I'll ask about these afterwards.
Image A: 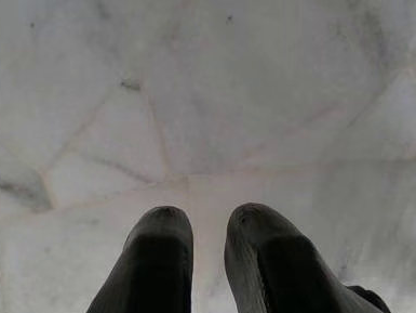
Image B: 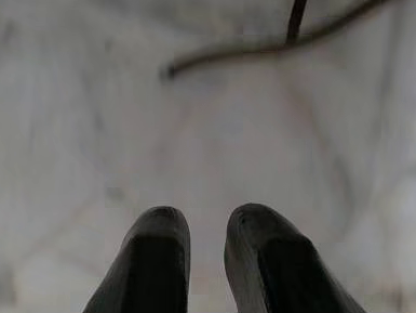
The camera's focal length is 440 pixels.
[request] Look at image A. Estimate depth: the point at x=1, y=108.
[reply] 73.0 centimeters
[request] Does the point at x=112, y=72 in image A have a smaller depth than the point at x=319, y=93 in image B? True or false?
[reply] true
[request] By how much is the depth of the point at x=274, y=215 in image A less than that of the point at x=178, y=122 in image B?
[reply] 71.5 centimeters
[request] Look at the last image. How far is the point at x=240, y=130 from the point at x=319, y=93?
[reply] 16.3 centimeters
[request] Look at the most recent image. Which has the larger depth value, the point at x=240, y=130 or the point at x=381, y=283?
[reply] the point at x=240, y=130
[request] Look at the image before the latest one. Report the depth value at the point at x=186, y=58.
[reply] 71.2 centimeters
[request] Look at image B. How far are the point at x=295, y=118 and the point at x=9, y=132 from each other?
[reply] 52.7 centimeters
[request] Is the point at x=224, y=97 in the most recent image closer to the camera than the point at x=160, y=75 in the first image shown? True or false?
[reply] false
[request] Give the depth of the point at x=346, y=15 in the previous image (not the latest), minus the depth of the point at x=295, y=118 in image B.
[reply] -11.0 centimeters
